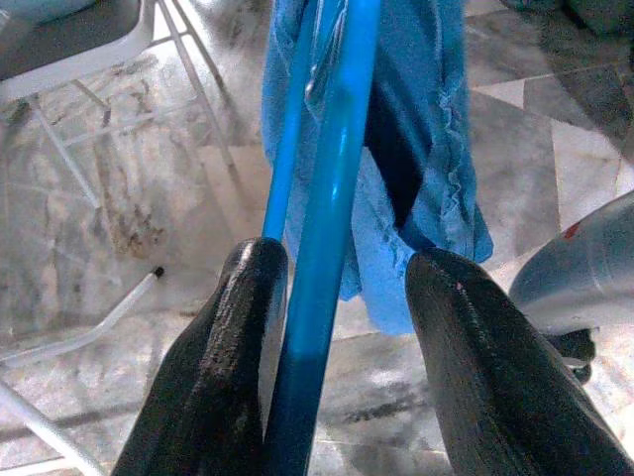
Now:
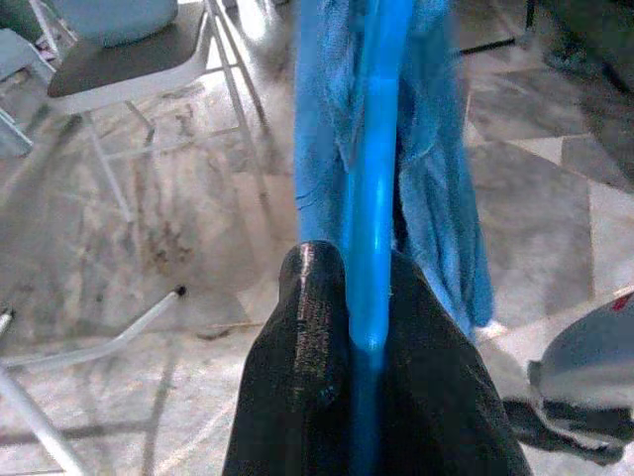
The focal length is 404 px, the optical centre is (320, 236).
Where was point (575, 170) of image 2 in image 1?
[537, 111]
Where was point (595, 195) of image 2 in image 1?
[558, 135]
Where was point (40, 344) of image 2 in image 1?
[20, 341]
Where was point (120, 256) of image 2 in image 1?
[92, 244]
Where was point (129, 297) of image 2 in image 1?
[107, 283]
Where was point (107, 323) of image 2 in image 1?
[88, 312]
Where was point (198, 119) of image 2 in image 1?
[155, 95]
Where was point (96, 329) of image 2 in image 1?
[78, 319]
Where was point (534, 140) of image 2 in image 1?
[497, 85]
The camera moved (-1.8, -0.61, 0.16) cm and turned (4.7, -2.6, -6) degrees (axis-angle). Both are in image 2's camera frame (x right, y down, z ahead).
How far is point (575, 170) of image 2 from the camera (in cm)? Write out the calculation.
Same point in image 1: (537, 111)
Lens distortion: small
Corrected for the turn = (537, 111) rotated by (-4.7, 2.6, 6) degrees = (567, 168)
Shift in x = 567 − 575 = -8 px, too small to triangulate
Depth by eye ≈ 98.3 cm
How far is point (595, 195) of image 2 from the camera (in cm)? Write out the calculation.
Same point in image 1: (558, 135)
Lens distortion: small
Corrected for the turn = (558, 135) rotated by (-4.7, 2.6, 6) degrees = (587, 194)
Shift in x = 587 − 595 = -8 px, too small to triangulate
Depth by eye ≈ 93.5 cm
